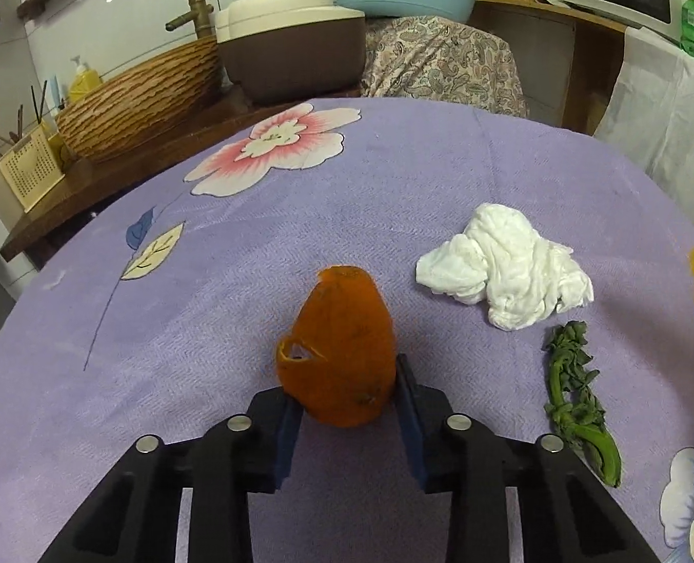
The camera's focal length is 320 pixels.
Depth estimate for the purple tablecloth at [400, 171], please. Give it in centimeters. Around 19cm
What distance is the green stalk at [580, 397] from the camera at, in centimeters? Around 10cm
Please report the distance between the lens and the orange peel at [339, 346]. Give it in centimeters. Around 9cm
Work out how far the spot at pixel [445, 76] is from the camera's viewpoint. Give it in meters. Around 0.44m
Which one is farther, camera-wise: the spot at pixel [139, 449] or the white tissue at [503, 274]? The white tissue at [503, 274]
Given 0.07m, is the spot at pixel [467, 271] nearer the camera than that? No
